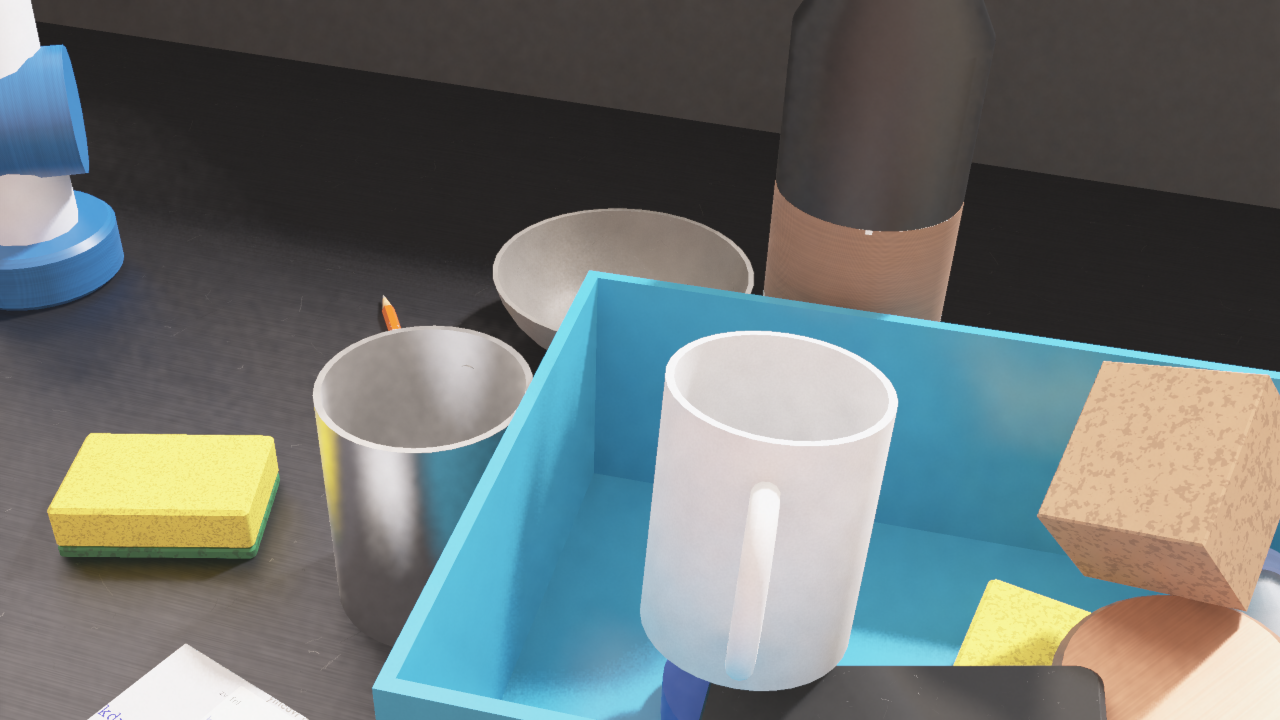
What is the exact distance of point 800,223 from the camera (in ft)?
1.927

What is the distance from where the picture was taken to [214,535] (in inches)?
23.51

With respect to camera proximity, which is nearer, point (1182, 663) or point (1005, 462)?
point (1182, 663)

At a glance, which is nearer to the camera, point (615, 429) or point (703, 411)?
point (703, 411)

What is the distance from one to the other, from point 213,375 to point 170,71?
46.2 centimetres

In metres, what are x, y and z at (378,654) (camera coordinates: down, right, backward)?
(0.128, -0.114, -0.561)

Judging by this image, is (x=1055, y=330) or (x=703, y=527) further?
(x=1055, y=330)

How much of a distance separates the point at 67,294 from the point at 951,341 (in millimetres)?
526

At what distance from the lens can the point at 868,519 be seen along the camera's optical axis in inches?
17.73

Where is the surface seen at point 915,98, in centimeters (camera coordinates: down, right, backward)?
(-10.9, 11.4, -53.5)

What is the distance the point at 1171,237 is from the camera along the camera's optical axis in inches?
35.55

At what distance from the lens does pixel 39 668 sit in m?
0.548

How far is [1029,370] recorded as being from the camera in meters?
0.573

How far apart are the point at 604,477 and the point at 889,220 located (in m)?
0.200

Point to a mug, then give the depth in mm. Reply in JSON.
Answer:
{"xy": [407, 487], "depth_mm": 511}

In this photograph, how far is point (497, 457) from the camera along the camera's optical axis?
19.13 inches

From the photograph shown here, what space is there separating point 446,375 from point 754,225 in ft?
1.200

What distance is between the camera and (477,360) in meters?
0.578
